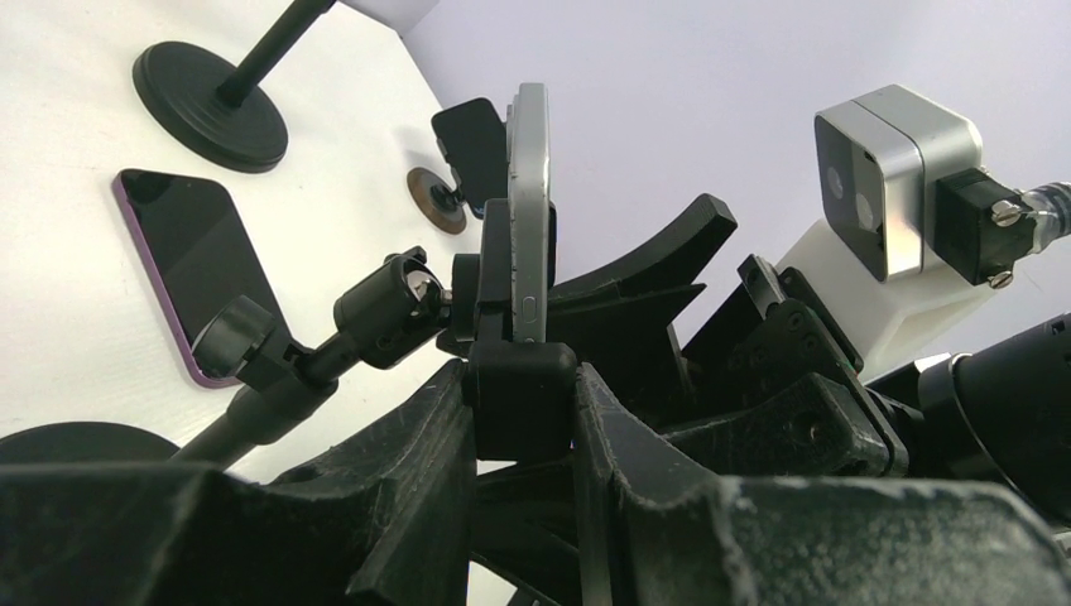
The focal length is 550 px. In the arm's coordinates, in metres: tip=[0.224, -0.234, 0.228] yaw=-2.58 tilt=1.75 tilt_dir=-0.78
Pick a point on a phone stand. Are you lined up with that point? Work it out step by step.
Phone stand: at (206, 101)
Where the gripper would land if lowered vertically: below the image
Offset right in the image ≈ -0.156 m
Offset up in the image ≈ 0.306 m
Image right, in the arm's axes = (cos(yaw), sin(yaw)) = (cos(-2.58), sin(-2.58)) = (-0.846, -0.533)
Image up, in the arm's axes = (-sin(yaw), cos(yaw)) = (0.533, -0.846)
Move = offset right × image right + offset up × image up = -0.156 × (-0.846, -0.533) + 0.306 × (0.533, -0.846) = (0.295, -0.176) m
Goal = tip + move = (0.224, -0.234) + (0.295, -0.176) = (0.519, -0.410) m
Length of the move = √(0.295² + (-0.176)²) = 0.344 m
Lined up (within 0.02 m)? 0.344 ≥ 0.02, so no
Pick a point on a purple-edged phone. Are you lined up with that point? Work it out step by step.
Purple-edged phone: at (179, 213)
Where the gripper would land if lowered vertically: below the image
Offset right in the image ≈ -0.108 m
Offset up in the image ≈ 0.202 m
Image right, in the arm's axes = (cos(yaw), sin(yaw)) = (cos(-2.58), sin(-2.58)) = (-0.846, -0.533)
Image up, in the arm's axes = (-sin(yaw), cos(yaw)) = (0.533, -0.846)
Move = offset right × image right + offset up × image up = -0.108 × (-0.846, -0.533) + 0.202 × (0.533, -0.846) = (0.199, -0.113) m
Goal = tip + move = (0.224, -0.234) + (0.199, -0.113) = (0.423, -0.347) m
Length of the move = √(0.199² + (-0.113)²) = 0.229 m
Lined up (within 0.02 m)? 0.229 ≥ 0.02, so no
